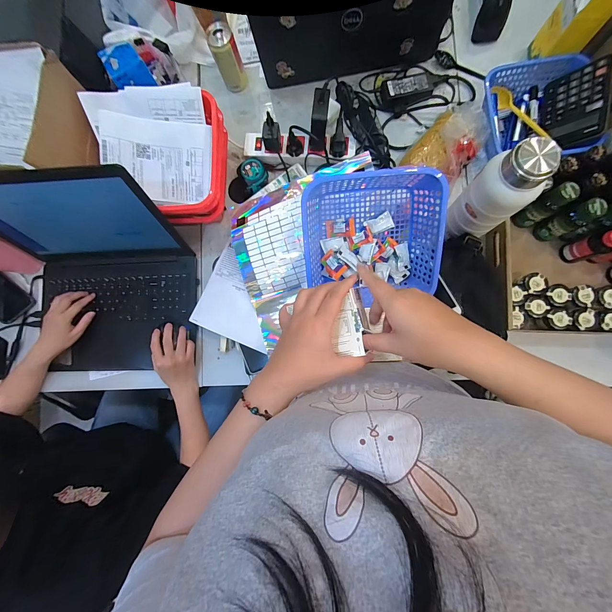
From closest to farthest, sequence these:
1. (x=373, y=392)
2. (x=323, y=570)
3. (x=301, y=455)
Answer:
(x=323, y=570) → (x=301, y=455) → (x=373, y=392)

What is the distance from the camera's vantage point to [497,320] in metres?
0.518

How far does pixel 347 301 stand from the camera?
357mm

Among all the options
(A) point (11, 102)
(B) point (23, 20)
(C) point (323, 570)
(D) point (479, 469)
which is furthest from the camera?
(B) point (23, 20)

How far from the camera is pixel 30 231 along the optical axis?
62.1cm

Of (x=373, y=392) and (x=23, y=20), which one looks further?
(x=23, y=20)

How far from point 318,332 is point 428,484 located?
0.174 metres

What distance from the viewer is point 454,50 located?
2.160ft

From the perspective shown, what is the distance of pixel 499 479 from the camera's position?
7.11 inches

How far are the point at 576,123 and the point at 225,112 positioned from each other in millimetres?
742

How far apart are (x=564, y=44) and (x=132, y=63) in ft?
2.754

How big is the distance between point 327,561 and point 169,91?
71.9 centimetres

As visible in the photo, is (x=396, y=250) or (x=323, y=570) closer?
(x=323, y=570)

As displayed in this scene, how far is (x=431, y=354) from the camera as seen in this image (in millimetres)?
290

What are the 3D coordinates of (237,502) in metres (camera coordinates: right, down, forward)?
(-0.049, 0.141, 0.205)

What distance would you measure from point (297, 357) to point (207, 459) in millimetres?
153

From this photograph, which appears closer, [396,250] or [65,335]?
[396,250]

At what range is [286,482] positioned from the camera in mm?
205

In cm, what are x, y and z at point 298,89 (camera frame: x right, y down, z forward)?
(-1.8, -52.7, 69.7)

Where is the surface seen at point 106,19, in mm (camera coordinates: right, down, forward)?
(-466, -667, 666)

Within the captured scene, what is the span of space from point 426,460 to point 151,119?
71.3 centimetres

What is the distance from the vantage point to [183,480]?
0.323m

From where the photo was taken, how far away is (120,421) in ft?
2.798
